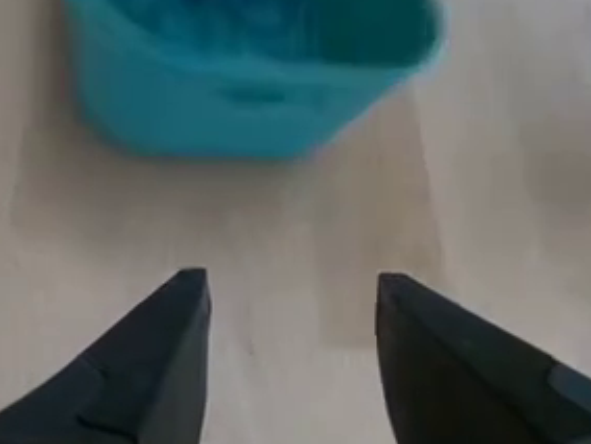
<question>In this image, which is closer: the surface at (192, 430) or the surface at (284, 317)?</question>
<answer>surface at (192, 430)</answer>
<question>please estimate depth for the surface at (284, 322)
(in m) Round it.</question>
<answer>0.20</answer>
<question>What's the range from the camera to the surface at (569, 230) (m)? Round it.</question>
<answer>0.27</answer>
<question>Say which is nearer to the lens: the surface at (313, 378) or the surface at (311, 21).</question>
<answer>surface at (313, 378)</answer>
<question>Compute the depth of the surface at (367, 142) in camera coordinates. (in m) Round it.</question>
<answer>0.25</answer>
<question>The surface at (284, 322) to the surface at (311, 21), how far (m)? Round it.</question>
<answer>0.11</answer>
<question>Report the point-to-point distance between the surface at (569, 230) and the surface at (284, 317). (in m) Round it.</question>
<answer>0.13</answer>
